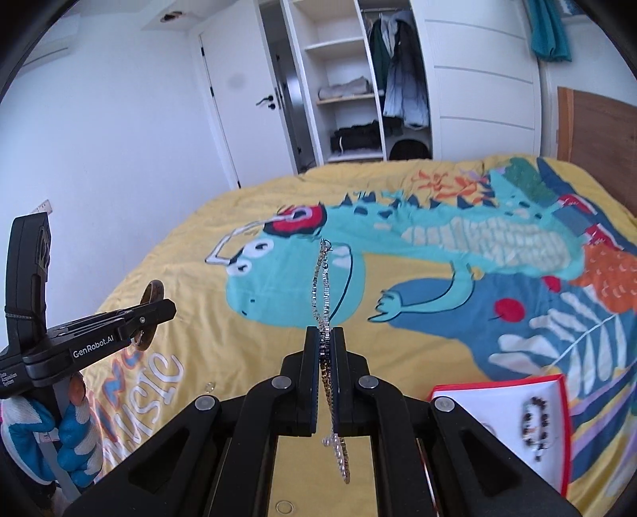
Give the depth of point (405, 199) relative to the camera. 0.687 m.
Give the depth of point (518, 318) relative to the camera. 0.312 m.
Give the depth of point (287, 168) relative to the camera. 1.726 m.
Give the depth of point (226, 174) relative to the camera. 2.189 m.
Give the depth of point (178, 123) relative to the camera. 1.530 m.
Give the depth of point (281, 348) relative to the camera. 0.380 m.
